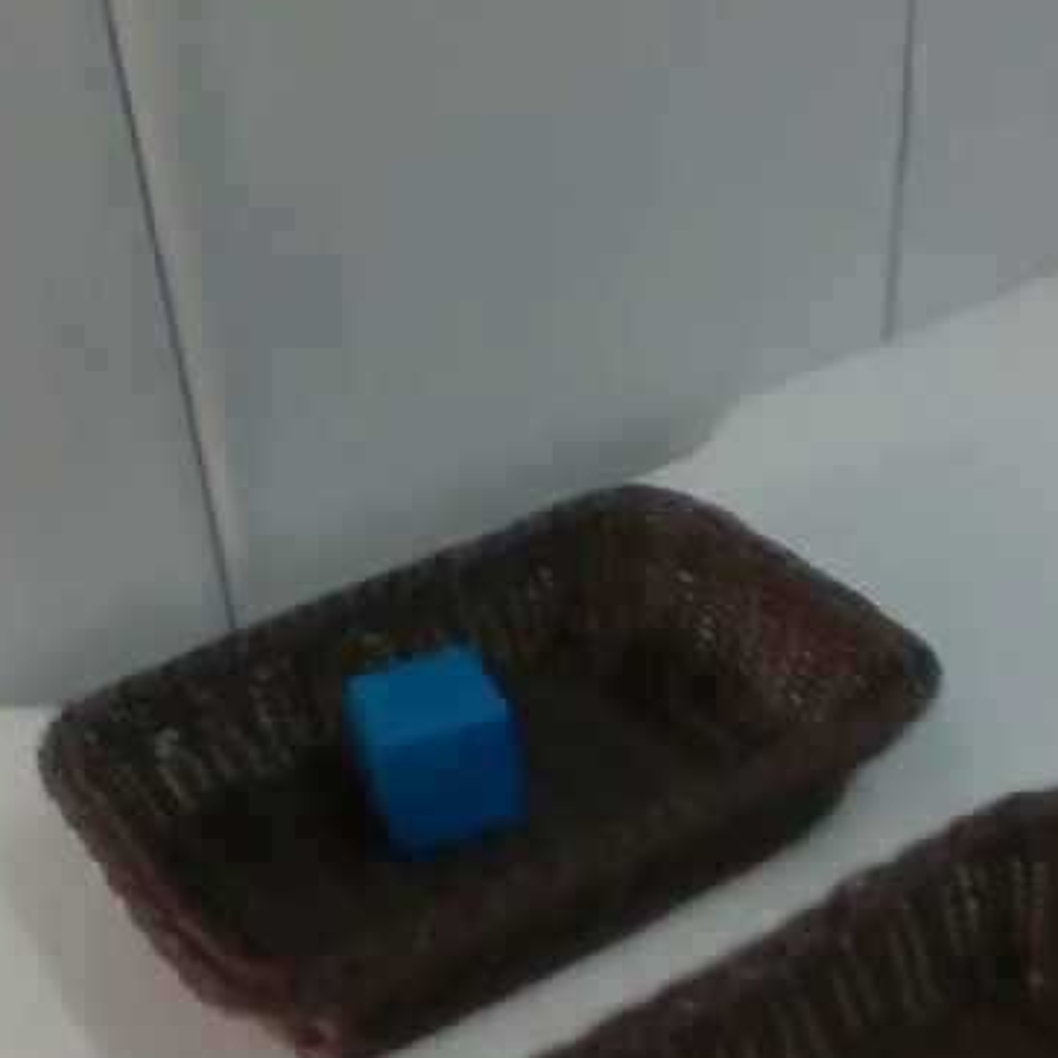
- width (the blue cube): 0.054 m
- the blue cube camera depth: 0.631 m
